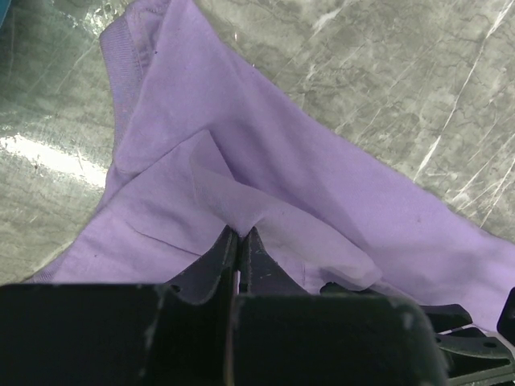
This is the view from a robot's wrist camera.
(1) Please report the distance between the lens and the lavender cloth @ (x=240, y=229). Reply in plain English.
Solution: The camera sees the lavender cloth @ (x=240, y=229) at a depth of 13.8 centimeters.
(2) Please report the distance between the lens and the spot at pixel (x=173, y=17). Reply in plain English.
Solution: The camera sees the spot at pixel (x=173, y=17) at a depth of 17.2 centimeters.
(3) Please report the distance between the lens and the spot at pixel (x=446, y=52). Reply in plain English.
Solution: The camera sees the spot at pixel (x=446, y=52) at a depth of 23.5 centimeters.
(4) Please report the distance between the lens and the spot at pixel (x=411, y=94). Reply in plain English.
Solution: The camera sees the spot at pixel (x=411, y=94) at a depth of 24.0 centimeters.
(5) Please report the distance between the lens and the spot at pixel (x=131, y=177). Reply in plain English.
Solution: The camera sees the spot at pixel (x=131, y=177) at a depth of 19.8 centimeters.
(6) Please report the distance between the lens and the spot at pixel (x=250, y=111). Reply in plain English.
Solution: The camera sees the spot at pixel (x=250, y=111) at a depth of 20.4 centimeters.
